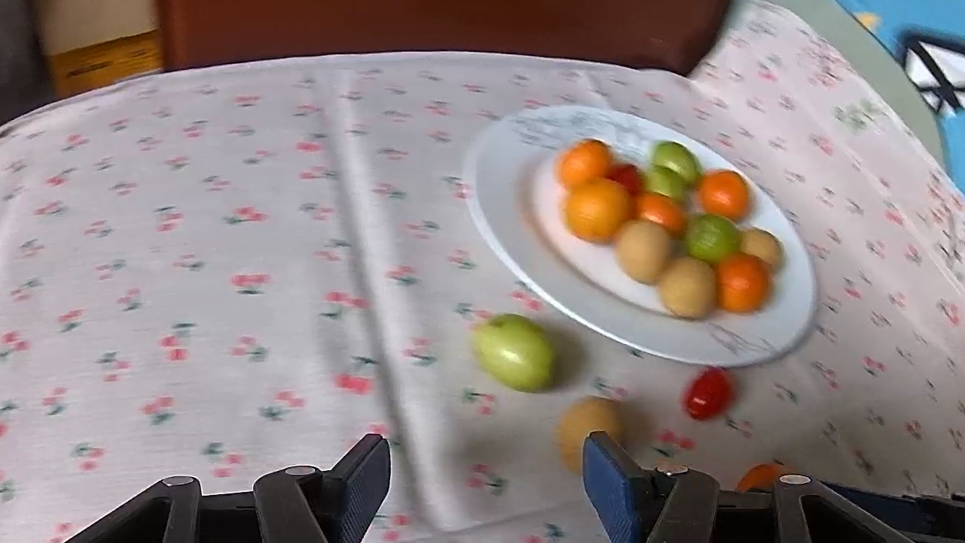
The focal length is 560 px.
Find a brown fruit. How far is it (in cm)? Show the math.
Location: (586, 416)
Edge pixels: (558, 450), (621, 408)
Apparent span = √((621 - 558)² + (450 - 408)²) = 76 px
Actual span ≈ 2.7 cm
Distance from the camera = focal length × actual span / apparent span = 560 × 2.7 / 76 = 19.9 cm
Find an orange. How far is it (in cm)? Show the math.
Location: (594, 209)
Edge pixels: (573, 234), (618, 182)
Apparent span = √((618 - 573)² + (234 - 182)²) = 69 px
Actual span ≈ 3.4 cm
Distance from the camera = focal length × actual span / apparent span = 560 × 3.4 / 69 = 27.6 cm
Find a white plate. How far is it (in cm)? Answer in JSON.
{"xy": [578, 277], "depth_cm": 25.5}
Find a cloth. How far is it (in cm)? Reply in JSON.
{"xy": [223, 274], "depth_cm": 22.8}
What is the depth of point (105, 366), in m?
0.186
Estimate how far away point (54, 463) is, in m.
0.154
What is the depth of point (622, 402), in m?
0.225
